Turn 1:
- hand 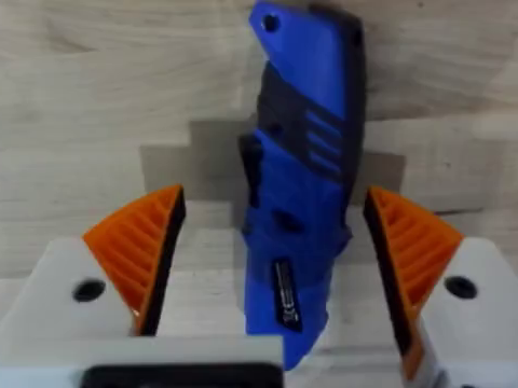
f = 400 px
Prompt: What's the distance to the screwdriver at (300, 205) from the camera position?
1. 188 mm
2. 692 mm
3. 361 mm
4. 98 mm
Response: 1. 188 mm

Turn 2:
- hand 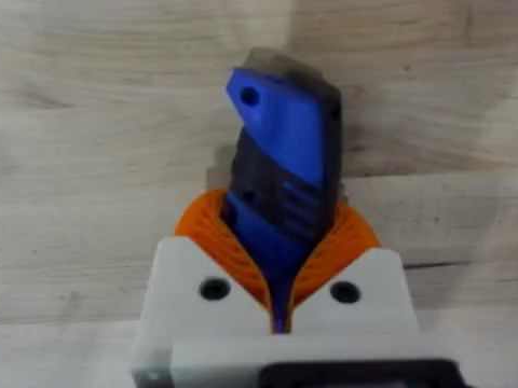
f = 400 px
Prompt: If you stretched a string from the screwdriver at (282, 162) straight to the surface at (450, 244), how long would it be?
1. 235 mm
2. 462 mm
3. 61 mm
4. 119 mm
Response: 4. 119 mm

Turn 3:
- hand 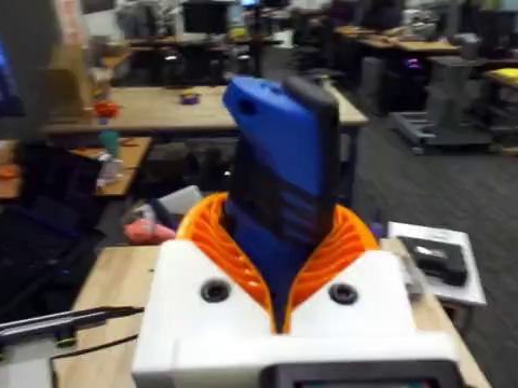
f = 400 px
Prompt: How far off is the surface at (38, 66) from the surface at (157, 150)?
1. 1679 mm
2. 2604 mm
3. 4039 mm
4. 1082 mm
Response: 4. 1082 mm

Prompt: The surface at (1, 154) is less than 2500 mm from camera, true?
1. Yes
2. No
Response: 1. Yes

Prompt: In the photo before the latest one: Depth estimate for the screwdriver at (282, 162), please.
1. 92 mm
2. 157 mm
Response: 2. 157 mm

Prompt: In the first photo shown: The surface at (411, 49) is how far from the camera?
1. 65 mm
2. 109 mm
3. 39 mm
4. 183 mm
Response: 4. 183 mm

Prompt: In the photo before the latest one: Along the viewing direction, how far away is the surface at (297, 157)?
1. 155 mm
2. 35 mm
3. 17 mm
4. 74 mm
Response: 1. 155 mm

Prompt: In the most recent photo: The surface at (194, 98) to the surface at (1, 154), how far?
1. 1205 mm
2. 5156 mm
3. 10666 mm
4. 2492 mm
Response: 1. 1205 mm

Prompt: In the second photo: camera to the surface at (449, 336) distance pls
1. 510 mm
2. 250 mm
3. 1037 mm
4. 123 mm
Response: 2. 250 mm

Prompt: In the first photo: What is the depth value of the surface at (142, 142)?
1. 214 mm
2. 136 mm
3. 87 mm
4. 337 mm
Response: 1. 214 mm

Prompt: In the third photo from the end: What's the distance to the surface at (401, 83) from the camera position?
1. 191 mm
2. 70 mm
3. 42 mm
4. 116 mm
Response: 1. 191 mm

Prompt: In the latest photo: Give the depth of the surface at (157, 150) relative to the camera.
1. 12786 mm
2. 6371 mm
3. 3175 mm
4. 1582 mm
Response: 3. 3175 mm

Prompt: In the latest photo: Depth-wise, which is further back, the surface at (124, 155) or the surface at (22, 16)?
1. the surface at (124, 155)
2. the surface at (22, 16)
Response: 2. the surface at (22, 16)

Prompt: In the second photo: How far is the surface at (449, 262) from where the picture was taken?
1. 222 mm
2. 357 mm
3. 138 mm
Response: 1. 222 mm

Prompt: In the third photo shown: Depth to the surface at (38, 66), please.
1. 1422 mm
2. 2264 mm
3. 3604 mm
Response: 2. 2264 mm

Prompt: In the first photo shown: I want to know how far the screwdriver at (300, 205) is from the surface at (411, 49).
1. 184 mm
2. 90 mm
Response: 2. 90 mm

